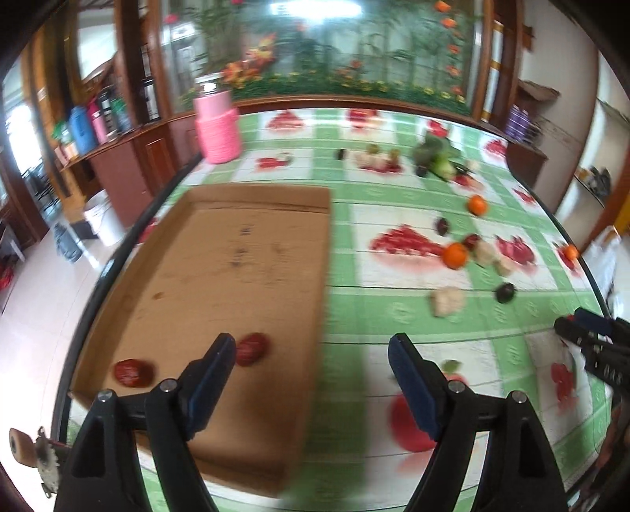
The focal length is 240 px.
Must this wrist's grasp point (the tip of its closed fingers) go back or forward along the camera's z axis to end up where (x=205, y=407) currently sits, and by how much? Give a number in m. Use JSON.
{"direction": "back", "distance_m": 0.060}

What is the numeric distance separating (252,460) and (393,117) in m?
0.655

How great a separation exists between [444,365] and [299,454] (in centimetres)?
13.8

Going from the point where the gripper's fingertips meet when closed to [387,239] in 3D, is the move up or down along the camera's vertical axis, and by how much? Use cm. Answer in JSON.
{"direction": "up", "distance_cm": 7.2}

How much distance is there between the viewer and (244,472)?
123 millimetres

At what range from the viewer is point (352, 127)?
19.61 inches

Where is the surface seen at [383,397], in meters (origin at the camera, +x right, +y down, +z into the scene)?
(0.056, 0.096, 0.162)

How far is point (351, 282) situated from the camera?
9.25 inches

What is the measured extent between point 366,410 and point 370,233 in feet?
0.643

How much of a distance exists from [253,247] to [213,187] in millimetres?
113

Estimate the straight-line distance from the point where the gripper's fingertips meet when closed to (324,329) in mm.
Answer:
74

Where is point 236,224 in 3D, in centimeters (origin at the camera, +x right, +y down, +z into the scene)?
(-9.4, -5.9, 29.0)

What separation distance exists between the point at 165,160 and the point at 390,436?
5.154 feet

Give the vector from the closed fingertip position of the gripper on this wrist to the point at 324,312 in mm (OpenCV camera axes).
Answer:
(12, 1, 83)

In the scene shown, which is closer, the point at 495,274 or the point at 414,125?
the point at 495,274

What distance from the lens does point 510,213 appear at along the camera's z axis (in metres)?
0.330

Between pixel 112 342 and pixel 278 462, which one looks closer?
pixel 278 462

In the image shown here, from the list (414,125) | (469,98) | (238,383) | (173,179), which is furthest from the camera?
(469,98)

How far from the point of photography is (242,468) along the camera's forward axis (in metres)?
0.125

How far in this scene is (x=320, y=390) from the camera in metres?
0.168

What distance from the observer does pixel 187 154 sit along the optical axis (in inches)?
46.62

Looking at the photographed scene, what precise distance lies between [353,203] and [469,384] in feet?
0.858

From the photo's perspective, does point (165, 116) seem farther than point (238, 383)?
Yes

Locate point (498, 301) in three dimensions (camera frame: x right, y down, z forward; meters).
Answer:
(0.213, 0.034, 0.213)

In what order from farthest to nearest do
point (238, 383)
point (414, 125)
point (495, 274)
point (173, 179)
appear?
point (414, 125) → point (173, 179) → point (495, 274) → point (238, 383)

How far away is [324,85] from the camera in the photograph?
0.979 meters

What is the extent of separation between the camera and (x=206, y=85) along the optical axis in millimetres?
306
